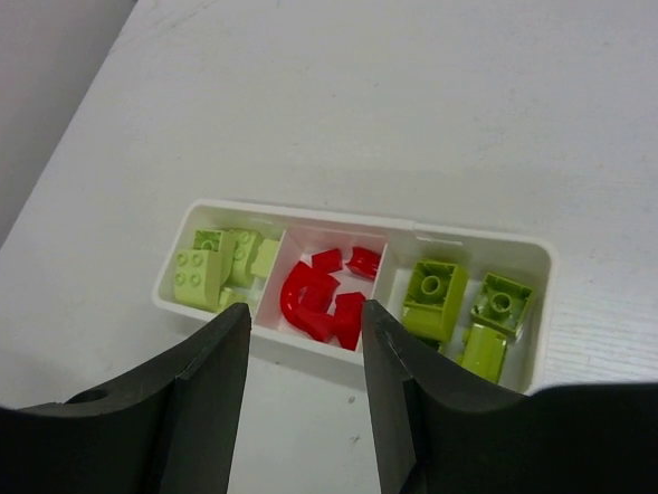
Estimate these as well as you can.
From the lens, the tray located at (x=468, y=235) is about 276 millimetres away.
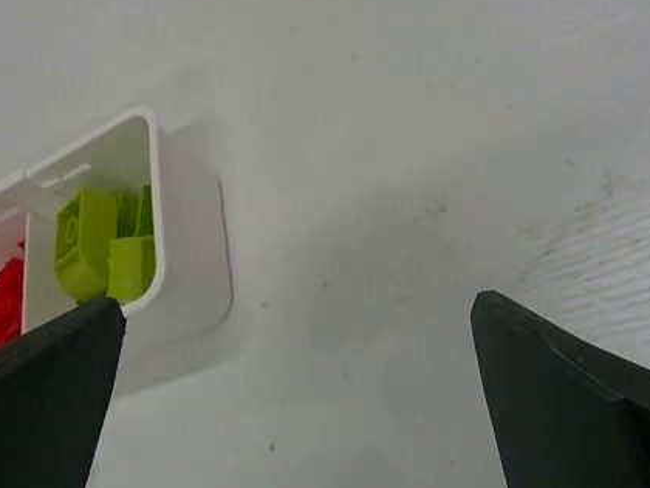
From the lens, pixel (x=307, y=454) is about 255 millimetres away.
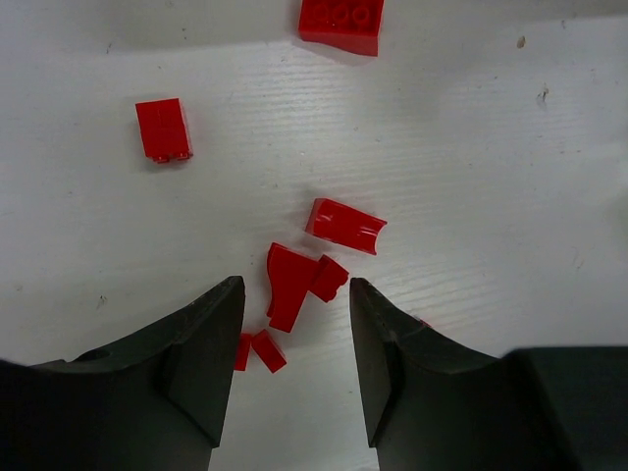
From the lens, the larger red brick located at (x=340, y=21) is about 147 millimetres away.
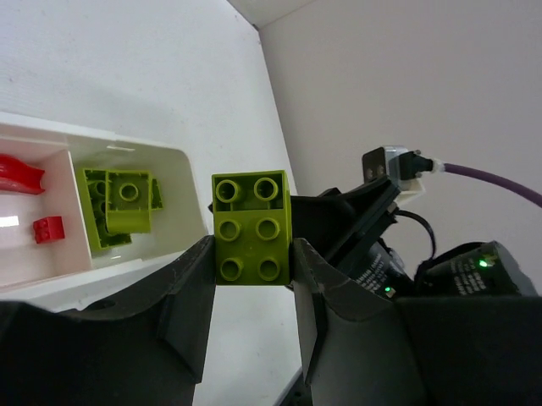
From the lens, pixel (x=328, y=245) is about 228 millimetres away.
